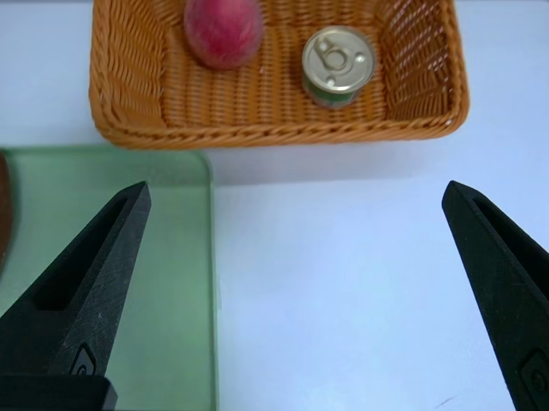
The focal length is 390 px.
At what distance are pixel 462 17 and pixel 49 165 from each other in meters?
0.467

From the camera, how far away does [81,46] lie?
390 mm

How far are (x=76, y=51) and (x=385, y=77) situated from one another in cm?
31.6

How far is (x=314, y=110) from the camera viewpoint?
0.381 m

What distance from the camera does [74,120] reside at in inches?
14.55

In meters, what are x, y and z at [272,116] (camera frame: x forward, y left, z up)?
(0.375, 0.003, 0.087)

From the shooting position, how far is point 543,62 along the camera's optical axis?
0.434 metres

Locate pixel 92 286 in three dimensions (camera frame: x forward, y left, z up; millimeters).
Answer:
(76, 37, -16)

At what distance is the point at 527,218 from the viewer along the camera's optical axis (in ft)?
1.270

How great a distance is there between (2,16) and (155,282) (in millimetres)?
324

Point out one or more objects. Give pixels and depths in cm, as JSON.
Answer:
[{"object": "gold pull-tab lid", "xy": [337, 65], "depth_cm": 35.0}]

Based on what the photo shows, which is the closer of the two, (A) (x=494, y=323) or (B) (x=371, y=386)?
(A) (x=494, y=323)

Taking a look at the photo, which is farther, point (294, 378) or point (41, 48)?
point (41, 48)

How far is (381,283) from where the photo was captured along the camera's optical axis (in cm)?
35.8

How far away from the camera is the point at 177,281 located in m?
0.341

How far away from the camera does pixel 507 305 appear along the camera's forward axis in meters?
0.085

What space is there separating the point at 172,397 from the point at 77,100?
0.294 metres

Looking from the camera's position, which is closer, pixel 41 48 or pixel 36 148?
pixel 36 148
